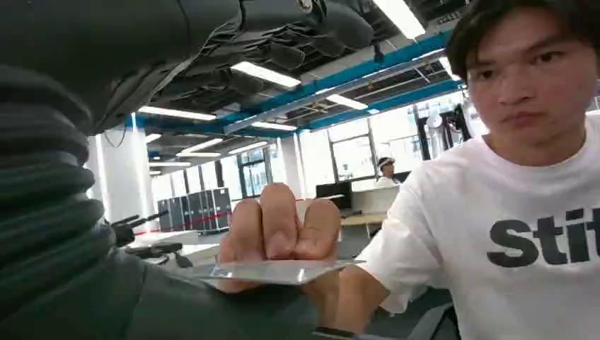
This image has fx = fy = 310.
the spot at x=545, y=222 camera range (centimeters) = 41
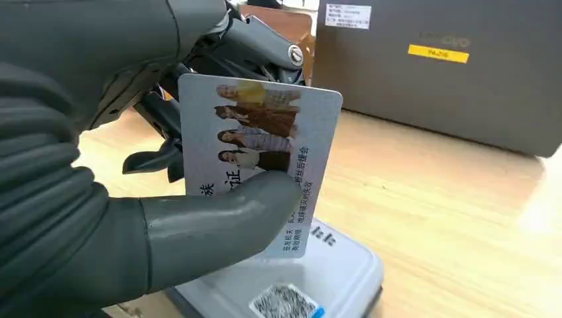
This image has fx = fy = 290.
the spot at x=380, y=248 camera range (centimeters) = 23
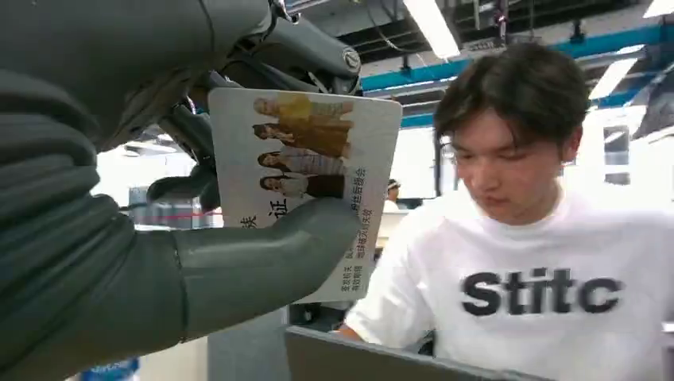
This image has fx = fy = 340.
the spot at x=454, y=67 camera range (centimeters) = 351
